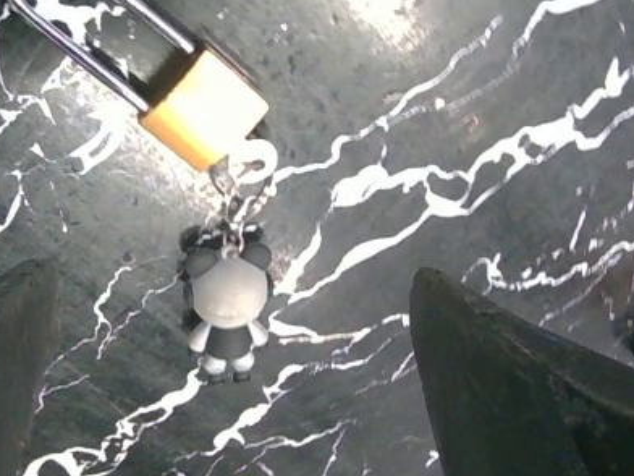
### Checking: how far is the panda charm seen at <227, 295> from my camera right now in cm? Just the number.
23.3

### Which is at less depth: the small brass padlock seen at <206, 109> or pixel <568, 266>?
small brass padlock seen at <206, 109>

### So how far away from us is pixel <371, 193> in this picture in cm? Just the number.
24.7

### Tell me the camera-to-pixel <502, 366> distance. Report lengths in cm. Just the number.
10.2

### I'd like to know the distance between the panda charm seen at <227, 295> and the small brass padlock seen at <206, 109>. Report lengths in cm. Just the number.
6.7

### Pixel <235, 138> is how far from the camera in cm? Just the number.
20.4

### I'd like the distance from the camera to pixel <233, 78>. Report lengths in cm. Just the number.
19.5

